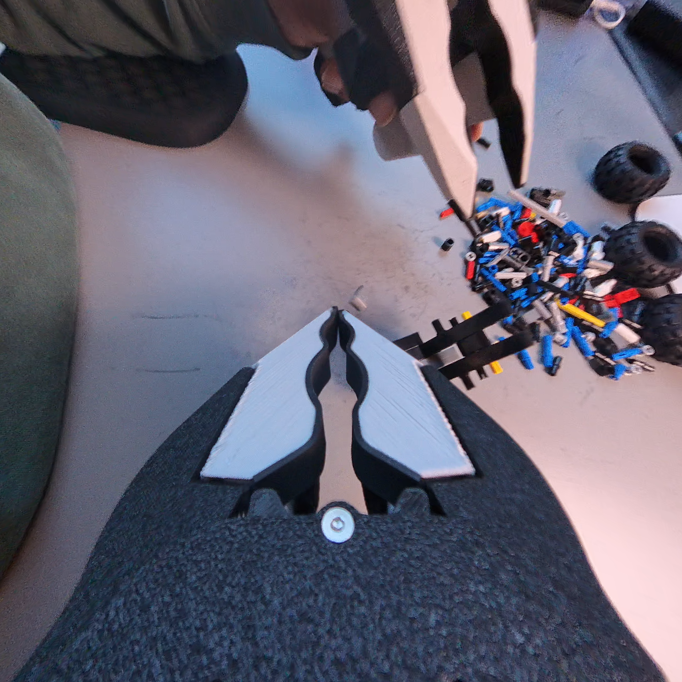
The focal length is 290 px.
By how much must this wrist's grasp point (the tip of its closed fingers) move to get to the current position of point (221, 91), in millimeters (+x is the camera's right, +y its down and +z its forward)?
(-99, -193, 84)

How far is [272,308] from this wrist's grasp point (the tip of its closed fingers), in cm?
7.0

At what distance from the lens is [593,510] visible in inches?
7.24

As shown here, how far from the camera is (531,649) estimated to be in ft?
0.127

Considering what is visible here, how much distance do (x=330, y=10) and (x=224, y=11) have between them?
0.087m

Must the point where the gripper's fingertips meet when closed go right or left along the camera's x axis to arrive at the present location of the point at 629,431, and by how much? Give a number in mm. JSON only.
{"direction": "right", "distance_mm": 204}

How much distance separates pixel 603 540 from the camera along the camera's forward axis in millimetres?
179

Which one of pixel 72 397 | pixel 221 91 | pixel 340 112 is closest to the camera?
pixel 72 397

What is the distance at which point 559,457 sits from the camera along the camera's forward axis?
192 mm

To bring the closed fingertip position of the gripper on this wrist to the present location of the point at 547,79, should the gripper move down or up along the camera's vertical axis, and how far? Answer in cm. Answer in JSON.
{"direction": "up", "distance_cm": 27.0}

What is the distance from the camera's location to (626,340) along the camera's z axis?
0.726ft

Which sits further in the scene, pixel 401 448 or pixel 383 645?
pixel 401 448

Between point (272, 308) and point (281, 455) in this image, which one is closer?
point (281, 455)

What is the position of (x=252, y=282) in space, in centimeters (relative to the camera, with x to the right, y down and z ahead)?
(-6.4, -4.2, 20.7)

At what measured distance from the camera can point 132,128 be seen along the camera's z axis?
0.224 meters

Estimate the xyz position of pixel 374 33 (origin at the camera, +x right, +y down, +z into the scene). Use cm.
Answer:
(1.4, -12.7, 11.8)

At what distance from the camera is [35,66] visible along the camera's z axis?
0.219 m

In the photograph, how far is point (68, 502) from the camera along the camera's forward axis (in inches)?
6.18

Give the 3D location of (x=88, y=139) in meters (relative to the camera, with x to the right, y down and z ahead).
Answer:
(-0.201, -0.161, 0.228)

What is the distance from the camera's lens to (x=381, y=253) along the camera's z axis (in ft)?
0.739

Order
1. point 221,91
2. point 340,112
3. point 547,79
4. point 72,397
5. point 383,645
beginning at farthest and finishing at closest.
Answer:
point 547,79, point 340,112, point 221,91, point 72,397, point 383,645

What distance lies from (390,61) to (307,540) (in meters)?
0.172

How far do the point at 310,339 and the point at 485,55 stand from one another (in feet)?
0.565

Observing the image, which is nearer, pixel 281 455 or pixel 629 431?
pixel 281 455

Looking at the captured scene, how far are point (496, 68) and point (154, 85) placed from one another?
24.7 cm

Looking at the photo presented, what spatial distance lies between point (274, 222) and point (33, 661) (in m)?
0.230

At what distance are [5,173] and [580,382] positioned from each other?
396mm
